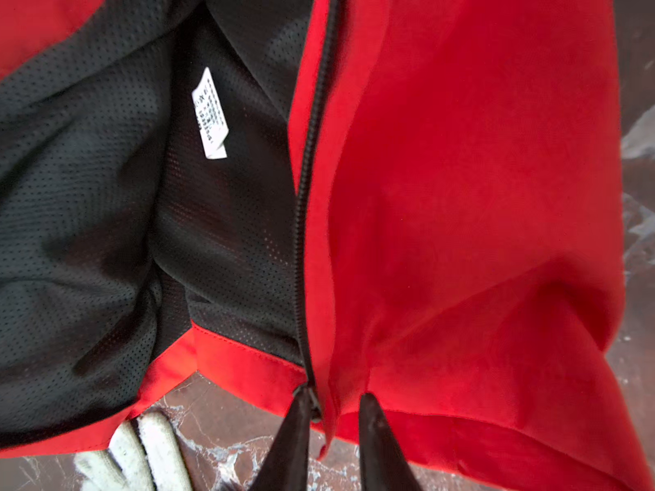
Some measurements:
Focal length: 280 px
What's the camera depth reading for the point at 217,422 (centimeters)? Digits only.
18.1
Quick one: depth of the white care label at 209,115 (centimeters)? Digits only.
12.9
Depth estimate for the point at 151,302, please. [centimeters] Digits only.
16.6
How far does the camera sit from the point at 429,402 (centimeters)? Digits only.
11.8
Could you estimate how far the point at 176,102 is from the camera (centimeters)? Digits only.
13.5
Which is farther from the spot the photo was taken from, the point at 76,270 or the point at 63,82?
point at 76,270
